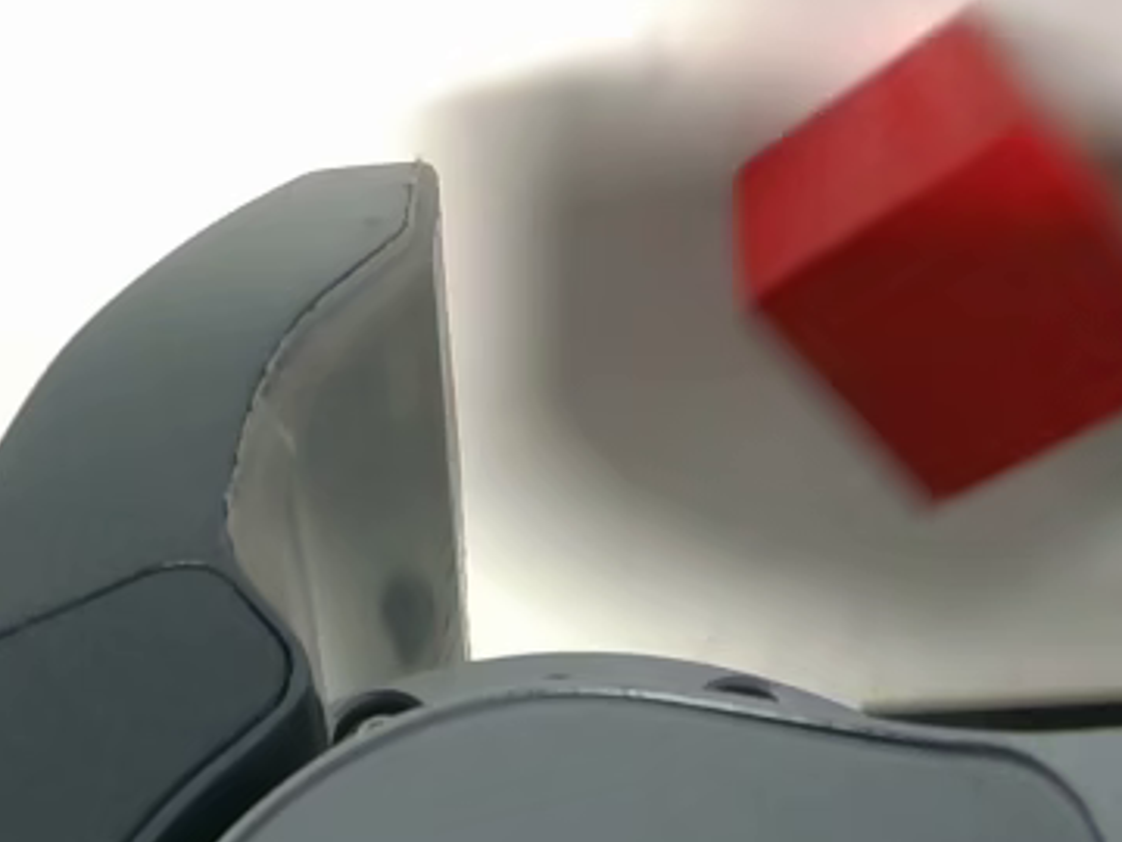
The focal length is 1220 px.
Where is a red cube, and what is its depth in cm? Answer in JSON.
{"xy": [964, 297], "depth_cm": 14.3}
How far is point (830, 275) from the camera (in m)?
0.145
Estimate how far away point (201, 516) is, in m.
0.078
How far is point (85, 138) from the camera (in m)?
0.203
